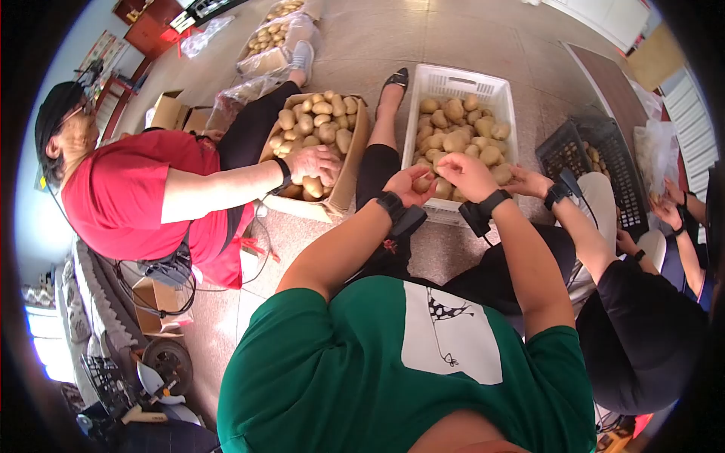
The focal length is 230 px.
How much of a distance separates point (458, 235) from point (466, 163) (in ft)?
1.485

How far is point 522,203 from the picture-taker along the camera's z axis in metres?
0.764

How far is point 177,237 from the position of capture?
0.436m

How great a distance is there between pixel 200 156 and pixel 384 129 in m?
0.590

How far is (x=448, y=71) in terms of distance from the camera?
0.637 m

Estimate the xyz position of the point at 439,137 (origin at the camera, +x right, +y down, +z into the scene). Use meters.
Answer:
(0.196, -0.234, 0.611)

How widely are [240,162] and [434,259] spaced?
0.726 meters

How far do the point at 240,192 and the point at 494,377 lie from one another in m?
0.529

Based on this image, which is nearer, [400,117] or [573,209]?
[573,209]

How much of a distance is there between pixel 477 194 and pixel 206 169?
0.666 metres

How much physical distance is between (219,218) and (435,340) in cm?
60.0

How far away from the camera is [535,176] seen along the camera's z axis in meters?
0.402

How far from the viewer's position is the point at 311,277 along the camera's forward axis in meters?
0.318

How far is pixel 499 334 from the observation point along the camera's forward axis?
0.768ft

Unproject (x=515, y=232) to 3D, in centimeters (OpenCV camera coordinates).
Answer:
(22.8, 1.9, 31.6)

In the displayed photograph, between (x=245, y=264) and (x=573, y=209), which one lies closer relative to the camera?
(x=573, y=209)

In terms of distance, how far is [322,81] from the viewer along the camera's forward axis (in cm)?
104.1

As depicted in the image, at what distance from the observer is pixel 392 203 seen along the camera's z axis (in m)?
0.419

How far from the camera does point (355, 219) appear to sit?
38.7 cm

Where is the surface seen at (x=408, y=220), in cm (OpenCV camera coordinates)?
(6.6, 0.0, 40.2)
